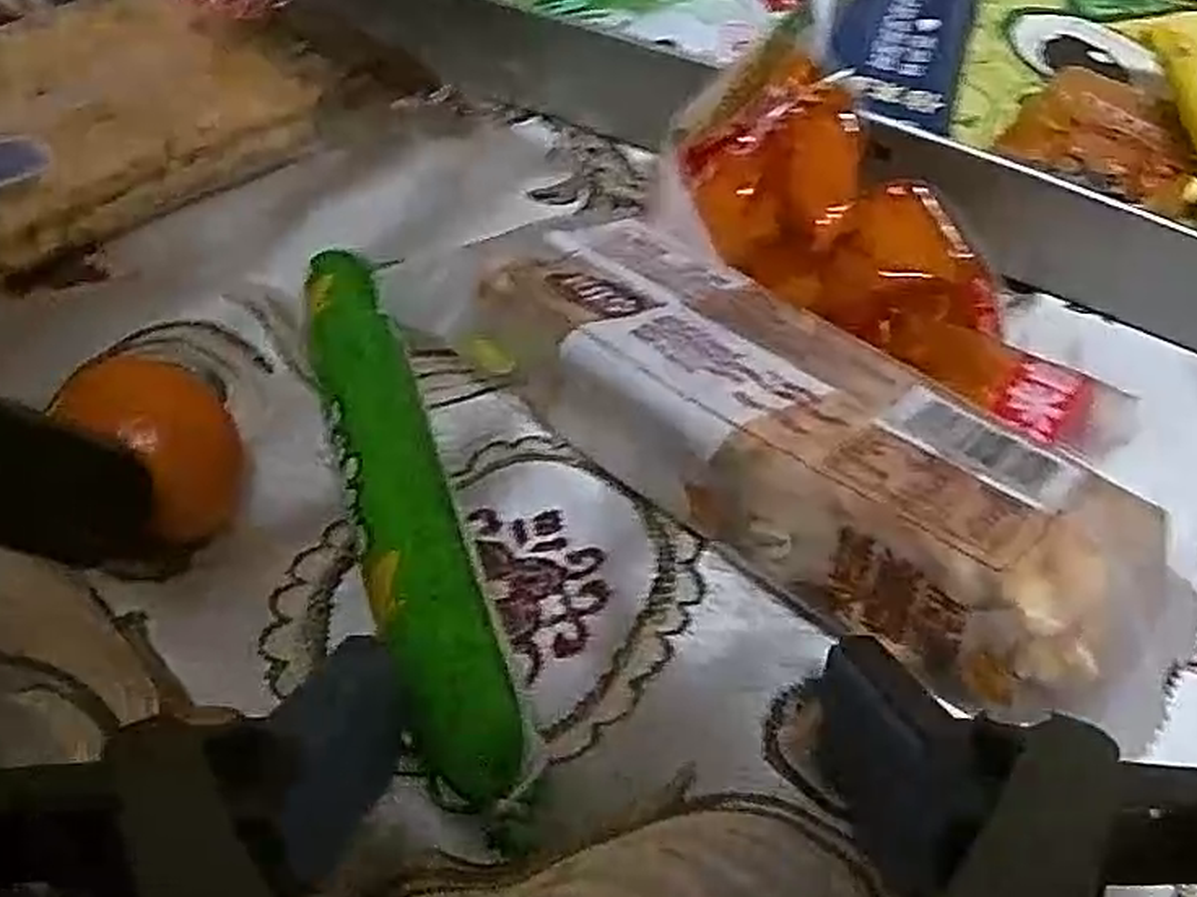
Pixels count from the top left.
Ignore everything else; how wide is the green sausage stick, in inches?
0.6 inches
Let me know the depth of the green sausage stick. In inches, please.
6.9 inches
